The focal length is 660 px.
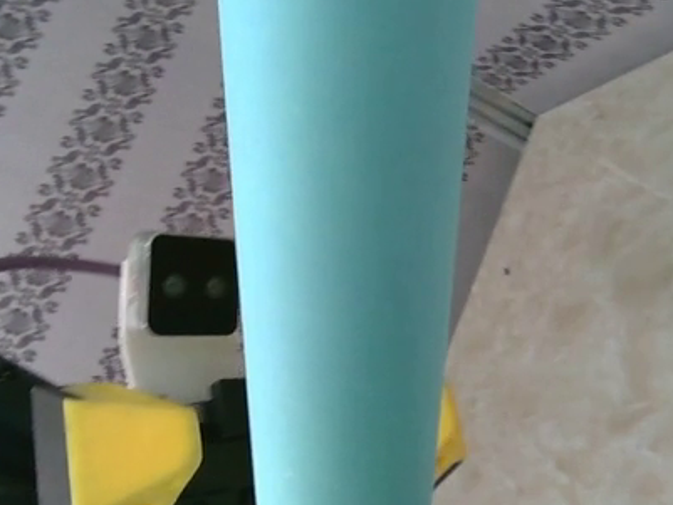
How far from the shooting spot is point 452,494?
62.6cm

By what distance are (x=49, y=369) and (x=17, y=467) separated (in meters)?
0.52

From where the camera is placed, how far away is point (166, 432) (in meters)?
0.16

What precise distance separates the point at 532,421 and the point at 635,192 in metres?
0.22

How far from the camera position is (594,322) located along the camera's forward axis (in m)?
0.55

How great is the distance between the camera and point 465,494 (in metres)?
0.60

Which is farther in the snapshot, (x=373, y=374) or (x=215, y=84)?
(x=215, y=84)

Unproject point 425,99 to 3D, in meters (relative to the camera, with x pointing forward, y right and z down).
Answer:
(0.040, 0.005, -0.009)

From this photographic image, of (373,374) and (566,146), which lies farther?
(566,146)

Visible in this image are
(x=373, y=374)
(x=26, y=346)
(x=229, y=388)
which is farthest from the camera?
(x=26, y=346)

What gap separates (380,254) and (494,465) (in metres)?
0.60

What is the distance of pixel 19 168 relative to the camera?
2.466ft

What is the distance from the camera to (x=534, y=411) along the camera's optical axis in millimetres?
569

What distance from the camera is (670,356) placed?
1.490 ft

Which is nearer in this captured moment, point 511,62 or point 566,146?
point 566,146

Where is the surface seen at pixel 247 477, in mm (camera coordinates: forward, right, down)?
(240, -33, 84)

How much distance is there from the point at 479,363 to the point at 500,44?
0.37 metres

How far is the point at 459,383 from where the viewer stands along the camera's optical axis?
0.72 m

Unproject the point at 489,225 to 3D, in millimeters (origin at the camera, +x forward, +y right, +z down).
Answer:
(865, 199, -34)

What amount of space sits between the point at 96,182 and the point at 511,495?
56.0 centimetres

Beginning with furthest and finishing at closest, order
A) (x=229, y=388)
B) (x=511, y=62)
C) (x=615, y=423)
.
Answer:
(x=511, y=62) > (x=615, y=423) > (x=229, y=388)

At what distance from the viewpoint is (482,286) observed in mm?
774

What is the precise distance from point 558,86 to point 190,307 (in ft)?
2.17
